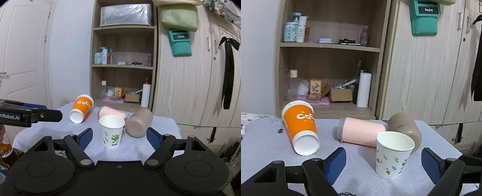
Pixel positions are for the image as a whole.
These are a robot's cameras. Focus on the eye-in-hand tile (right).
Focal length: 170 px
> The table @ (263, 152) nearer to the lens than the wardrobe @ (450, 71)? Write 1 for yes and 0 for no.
1
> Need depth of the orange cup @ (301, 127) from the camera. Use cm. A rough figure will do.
35 centimeters
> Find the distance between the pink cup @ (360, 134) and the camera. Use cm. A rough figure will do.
40 centimeters
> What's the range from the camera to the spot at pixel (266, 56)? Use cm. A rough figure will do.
96 centimeters
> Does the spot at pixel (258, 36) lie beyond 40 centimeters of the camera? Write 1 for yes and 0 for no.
1
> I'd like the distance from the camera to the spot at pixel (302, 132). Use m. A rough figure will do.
0.34 meters
